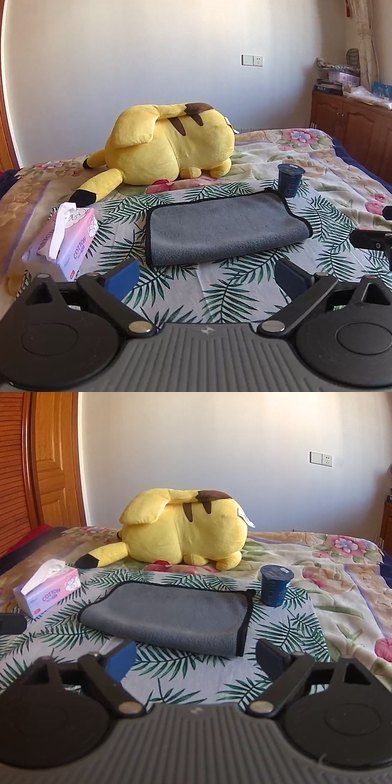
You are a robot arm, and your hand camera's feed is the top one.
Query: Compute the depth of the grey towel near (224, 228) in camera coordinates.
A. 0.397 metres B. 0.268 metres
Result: A. 0.397 metres
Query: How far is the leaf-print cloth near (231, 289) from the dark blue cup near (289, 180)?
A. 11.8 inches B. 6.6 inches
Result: A. 11.8 inches
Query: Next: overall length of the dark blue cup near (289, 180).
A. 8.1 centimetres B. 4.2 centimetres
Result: A. 8.1 centimetres
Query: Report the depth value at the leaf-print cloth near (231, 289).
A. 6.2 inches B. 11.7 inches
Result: B. 11.7 inches
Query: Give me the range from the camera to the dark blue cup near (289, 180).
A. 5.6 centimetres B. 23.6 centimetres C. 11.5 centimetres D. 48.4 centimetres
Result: D. 48.4 centimetres
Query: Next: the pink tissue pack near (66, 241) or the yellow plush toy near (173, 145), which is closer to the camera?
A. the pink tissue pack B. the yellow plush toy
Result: A. the pink tissue pack
